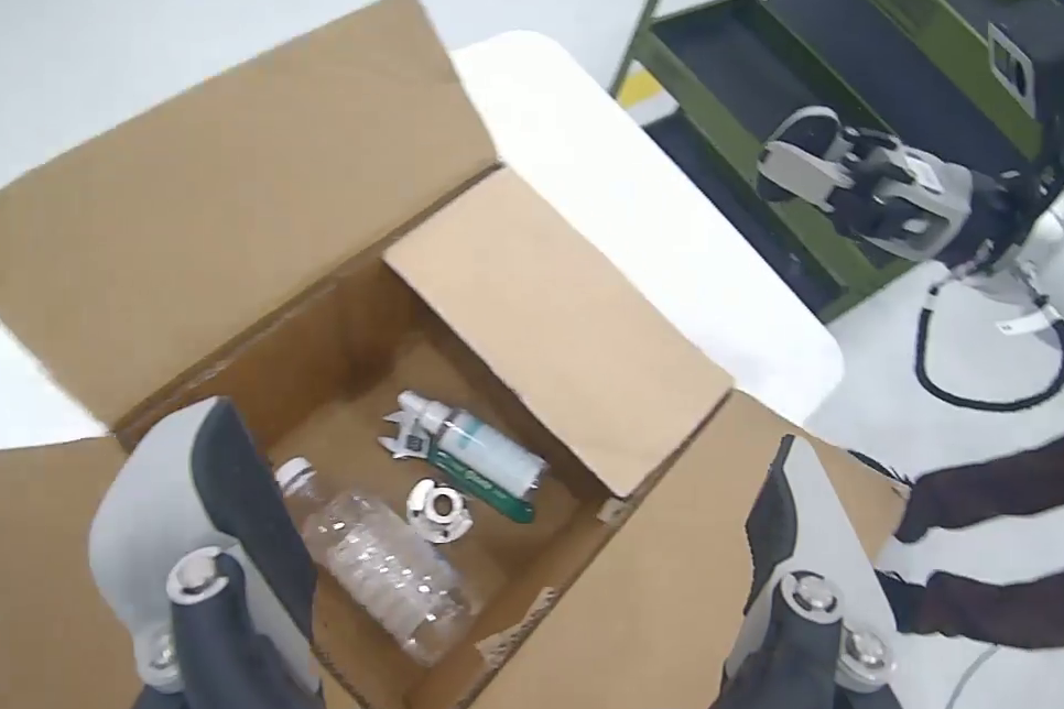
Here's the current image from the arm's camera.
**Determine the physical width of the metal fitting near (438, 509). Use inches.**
2.3 inches

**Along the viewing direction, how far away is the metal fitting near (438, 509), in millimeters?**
444 millimeters

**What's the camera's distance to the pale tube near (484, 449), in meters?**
0.443 meters

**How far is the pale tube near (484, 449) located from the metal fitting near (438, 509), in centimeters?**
6.3 centimeters

